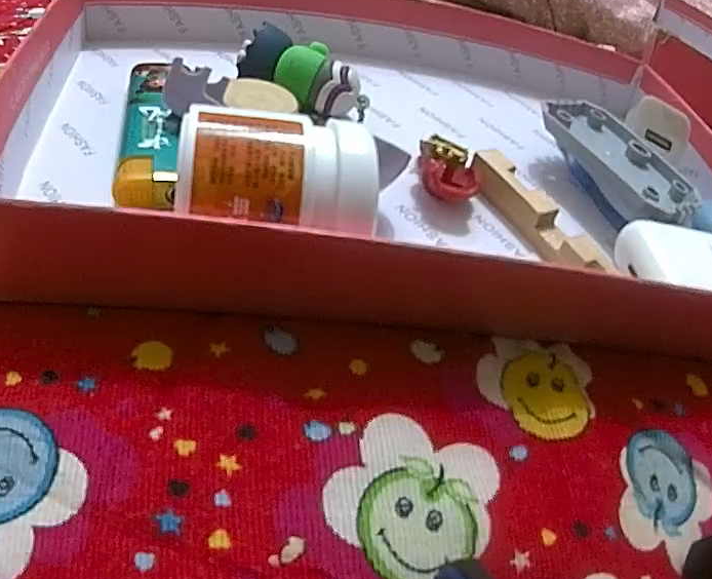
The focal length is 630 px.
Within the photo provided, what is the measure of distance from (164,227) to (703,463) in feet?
0.502

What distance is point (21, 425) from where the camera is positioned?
0.113 meters

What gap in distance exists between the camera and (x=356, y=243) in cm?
13.0

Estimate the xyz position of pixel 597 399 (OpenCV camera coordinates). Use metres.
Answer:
(0.066, 0.026, 0.159)

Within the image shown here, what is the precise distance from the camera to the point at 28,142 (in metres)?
0.175

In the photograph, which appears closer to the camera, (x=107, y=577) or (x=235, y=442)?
(x=107, y=577)

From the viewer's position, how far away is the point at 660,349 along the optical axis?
0.580ft

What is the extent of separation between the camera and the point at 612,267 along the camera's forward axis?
192 mm

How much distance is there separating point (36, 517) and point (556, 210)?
0.570ft

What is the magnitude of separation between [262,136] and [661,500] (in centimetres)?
12.9

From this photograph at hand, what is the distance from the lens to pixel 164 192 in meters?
0.165

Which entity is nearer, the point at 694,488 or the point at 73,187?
the point at 694,488

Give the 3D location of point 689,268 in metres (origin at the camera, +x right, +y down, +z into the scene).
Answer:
(0.109, -0.011, 0.183)

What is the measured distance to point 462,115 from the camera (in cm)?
26.0

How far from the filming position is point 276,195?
13.0cm

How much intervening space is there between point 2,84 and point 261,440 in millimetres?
122

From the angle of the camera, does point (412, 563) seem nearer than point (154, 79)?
Yes
